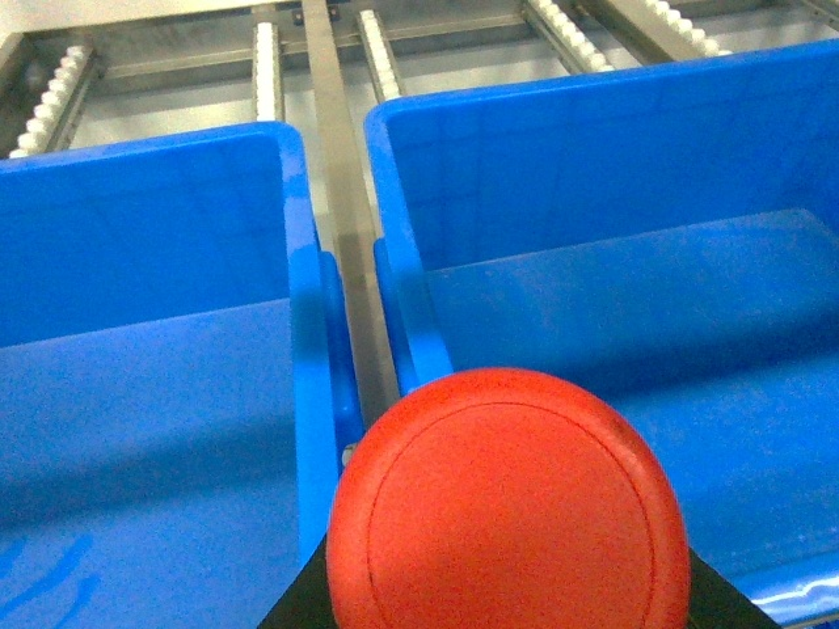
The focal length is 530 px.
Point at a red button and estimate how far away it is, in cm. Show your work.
Position in the image: (502, 501)
Edge pixels: (336, 499), (674, 499)
Span in the image = 674 - 336 = 338 px
Real span ≈ 3.9 cm
Distance = focal length · real span / span in the image = 530 · 3.9 / 338 = 6.1 cm
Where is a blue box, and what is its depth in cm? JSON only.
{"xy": [178, 406], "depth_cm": 39.2}
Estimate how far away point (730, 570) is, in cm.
31.9
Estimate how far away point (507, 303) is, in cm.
44.3
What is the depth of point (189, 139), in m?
0.326
